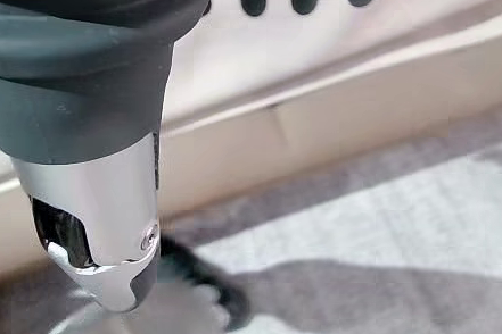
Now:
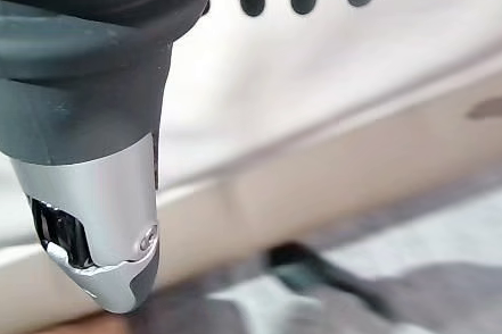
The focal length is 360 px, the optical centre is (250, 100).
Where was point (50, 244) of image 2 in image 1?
on the gripper
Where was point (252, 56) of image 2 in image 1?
hidden
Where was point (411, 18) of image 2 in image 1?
[279, 30]
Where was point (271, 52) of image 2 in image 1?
hidden
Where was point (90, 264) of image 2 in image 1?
on the gripper
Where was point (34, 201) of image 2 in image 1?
on the gripper
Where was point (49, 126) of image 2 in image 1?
on the gripper
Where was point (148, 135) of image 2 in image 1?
on the gripper
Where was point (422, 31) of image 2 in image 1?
[291, 43]
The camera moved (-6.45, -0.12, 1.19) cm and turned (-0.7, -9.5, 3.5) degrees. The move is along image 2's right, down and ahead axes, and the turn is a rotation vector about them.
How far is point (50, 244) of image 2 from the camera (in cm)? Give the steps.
In image 1: it moves with the camera, so can't triangulate
Estimated depth ≈ 8.0 cm
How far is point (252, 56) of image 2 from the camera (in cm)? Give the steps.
In image 1: hidden, so can't triangulate
Estimated depth ≈ 32.2 cm
